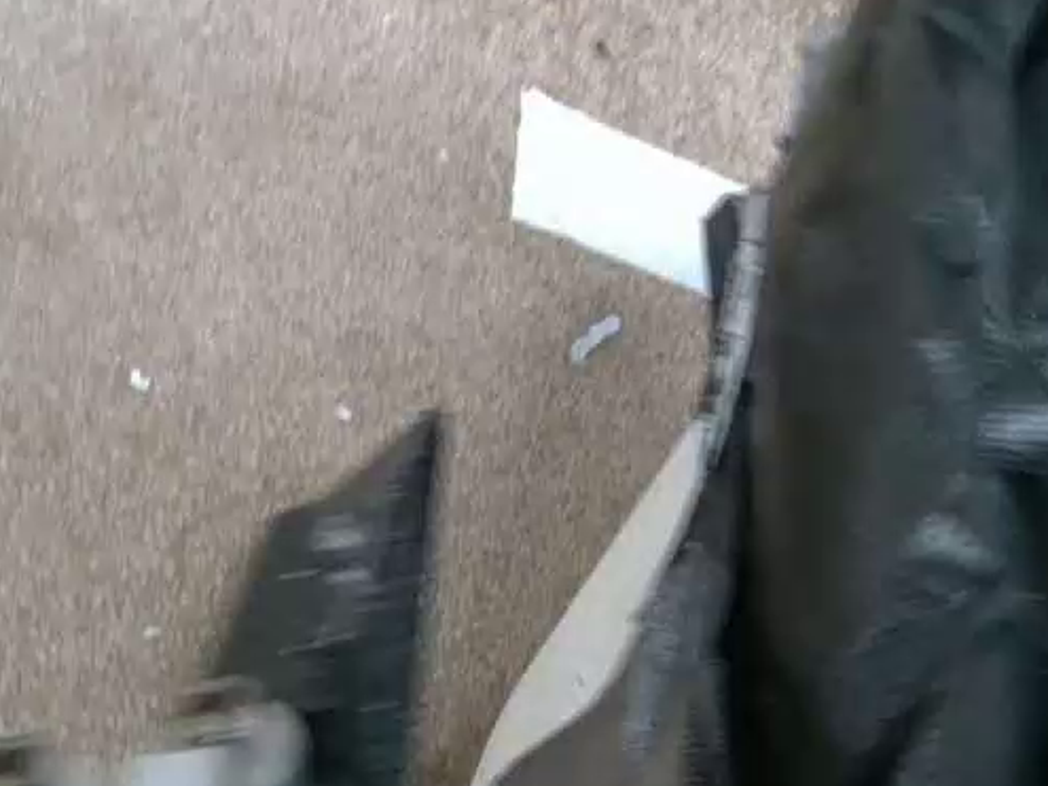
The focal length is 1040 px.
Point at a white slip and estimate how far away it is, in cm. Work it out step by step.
Position in the image: (615, 193)
Opposite edges: (589, 250), (633, 138)
Span in pixels = sqrt((633 - 589)^2 + (250 - 138)^2) = 120 px
True span ≈ 5.0 cm
Distance from the camera = focal length * true span / span in pixels = 1040 * 5.0 / 120 = 43.3 cm
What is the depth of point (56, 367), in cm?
33.4
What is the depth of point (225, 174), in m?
0.378
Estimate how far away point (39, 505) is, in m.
0.319
